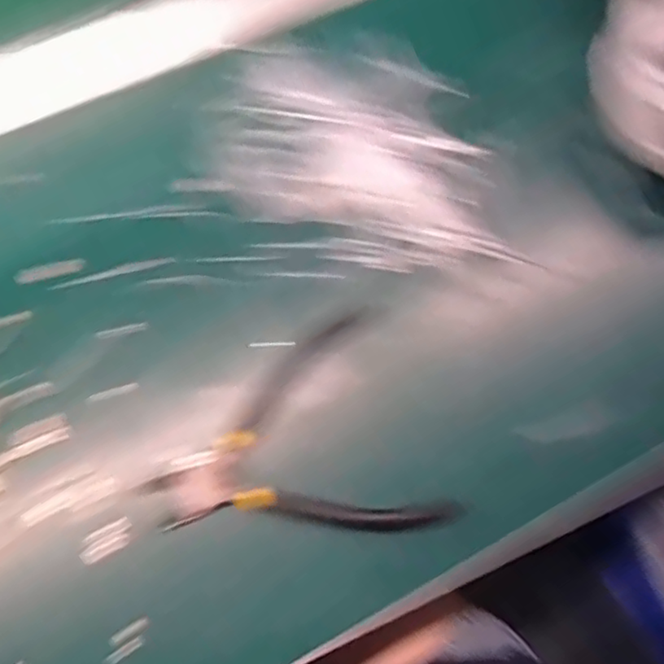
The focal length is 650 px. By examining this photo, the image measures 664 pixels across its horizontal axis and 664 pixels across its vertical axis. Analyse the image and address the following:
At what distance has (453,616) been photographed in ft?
1.558

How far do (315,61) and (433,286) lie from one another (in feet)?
0.532

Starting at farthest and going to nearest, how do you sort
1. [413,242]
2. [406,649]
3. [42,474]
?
[406,649]
[413,242]
[42,474]

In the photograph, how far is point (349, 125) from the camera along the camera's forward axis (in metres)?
0.389

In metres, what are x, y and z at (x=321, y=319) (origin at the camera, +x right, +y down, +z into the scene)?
(-0.006, -0.007, 0.361)

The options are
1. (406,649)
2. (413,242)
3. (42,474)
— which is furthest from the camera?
(406,649)

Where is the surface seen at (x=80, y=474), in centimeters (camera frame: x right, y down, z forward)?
(-13.1, 7.4, 33.8)

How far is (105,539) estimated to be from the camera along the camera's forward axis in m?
0.327

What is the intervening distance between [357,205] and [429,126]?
0.071m

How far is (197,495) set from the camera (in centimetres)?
32.6

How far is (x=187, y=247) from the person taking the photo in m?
0.371

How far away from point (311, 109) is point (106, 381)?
0.656 ft

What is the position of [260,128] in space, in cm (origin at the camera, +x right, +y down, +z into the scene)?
(-4.3, -12.2, 38.9)

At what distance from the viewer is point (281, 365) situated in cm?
35.6

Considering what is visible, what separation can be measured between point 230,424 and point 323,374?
0.187 ft

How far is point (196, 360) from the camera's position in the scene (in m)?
0.354

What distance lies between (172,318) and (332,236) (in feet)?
0.333

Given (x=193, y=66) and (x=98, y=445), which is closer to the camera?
(x=98, y=445)

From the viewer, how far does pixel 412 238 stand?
1.217 feet

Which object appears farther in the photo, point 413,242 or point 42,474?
point 413,242

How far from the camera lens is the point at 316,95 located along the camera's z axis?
1.303 feet

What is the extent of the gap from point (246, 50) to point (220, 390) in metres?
0.212

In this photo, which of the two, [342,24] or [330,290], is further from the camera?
[342,24]
